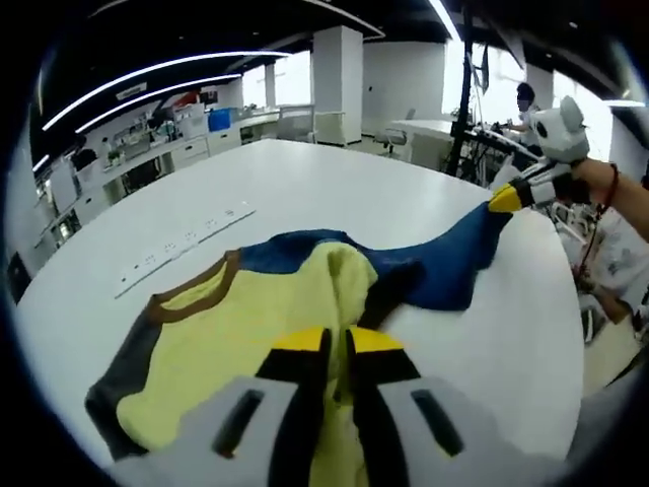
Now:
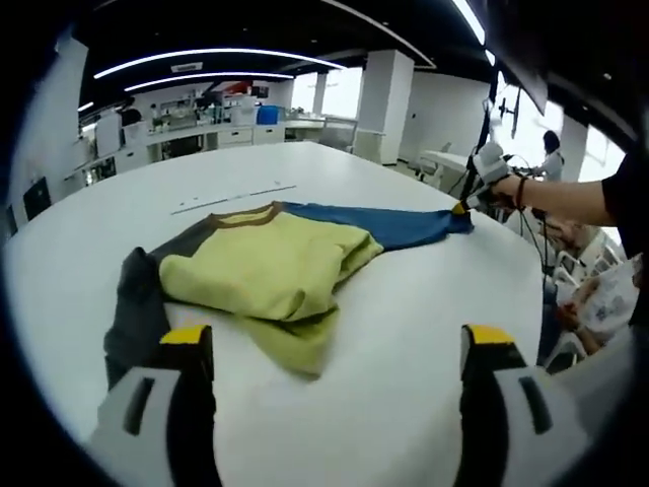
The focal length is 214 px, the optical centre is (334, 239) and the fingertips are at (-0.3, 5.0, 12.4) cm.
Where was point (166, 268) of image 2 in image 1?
[123, 425]
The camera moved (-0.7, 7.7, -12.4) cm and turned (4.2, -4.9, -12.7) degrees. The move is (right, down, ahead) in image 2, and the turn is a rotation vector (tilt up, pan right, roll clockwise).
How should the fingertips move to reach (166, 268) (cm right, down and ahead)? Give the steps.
Same point in image 1: (123, 425)
Lens distortion: too large to triangulate
Estimated depth ≈ 17.8 cm
Right of the camera ≈ -18.1 cm
Down from the camera ≈ 3.1 cm
Offset = (right, down, depth) − fingertips = (-18.1, 3.1, 17.8) − (-0.3, 5.0, 12.4) = (-17.8, -1.9, 5.4) cm
Between the fingers? no
